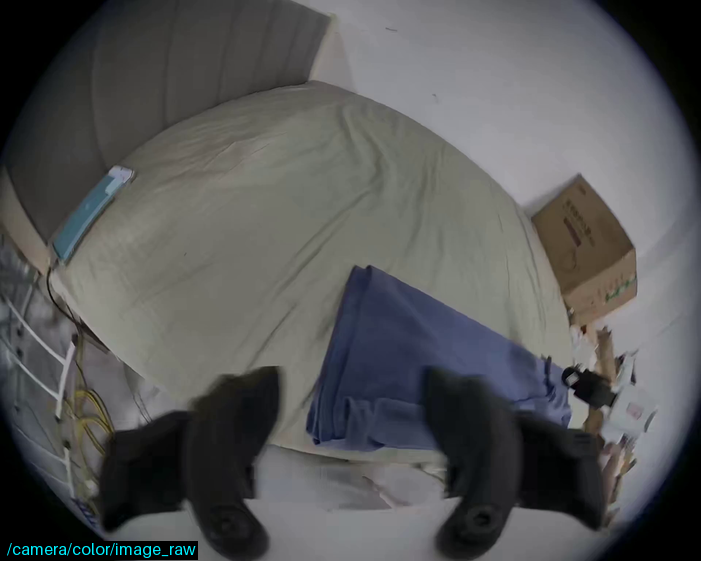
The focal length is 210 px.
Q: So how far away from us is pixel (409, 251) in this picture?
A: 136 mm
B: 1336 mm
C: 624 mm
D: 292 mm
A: D
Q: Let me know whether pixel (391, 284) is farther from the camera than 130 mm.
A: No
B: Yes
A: B
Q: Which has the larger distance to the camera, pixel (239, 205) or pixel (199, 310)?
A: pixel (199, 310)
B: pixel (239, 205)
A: B
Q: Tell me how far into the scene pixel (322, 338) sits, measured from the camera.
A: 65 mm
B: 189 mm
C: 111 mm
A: B
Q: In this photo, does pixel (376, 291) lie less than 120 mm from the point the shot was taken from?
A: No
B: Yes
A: A
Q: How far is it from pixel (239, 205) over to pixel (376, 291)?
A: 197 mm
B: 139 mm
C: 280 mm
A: A
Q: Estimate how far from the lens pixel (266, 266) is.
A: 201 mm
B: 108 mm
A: A
